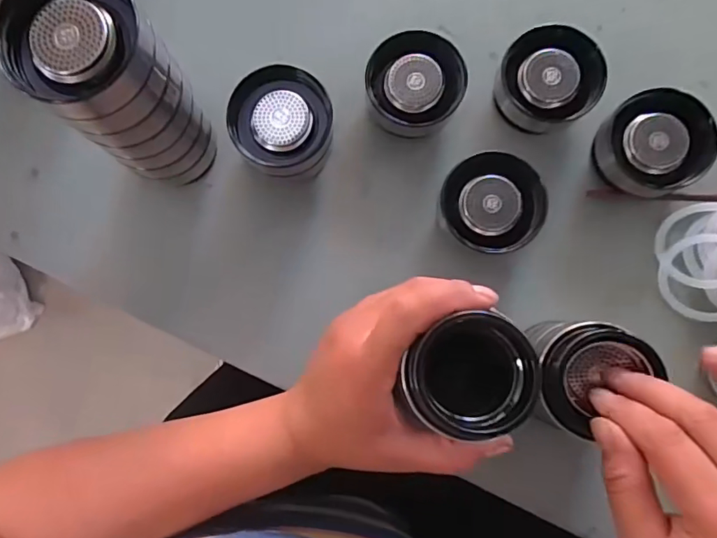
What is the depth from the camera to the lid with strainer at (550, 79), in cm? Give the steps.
Opposite edges: (495, 79), (607, 78)
Real size across the view ≈ 7.8 cm
Size in pixels = √((607 - 495)² + (79 - 78)²) = 112 px
Focal length ≈ 490 px
Distance from the camera = focal length × real size / size in pixels = 490 × 7.8 / 112 = 34.1 cm
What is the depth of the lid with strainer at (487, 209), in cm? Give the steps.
Opposite edges: (439, 202), (548, 202)
Real size across the view ≈ 7.5 cm
Size in pixels = 548 - 439 = 109 px
Distance from the camera = focal length × real size / size in pixels = 490 × 7.5 / 109 = 33.7 cm
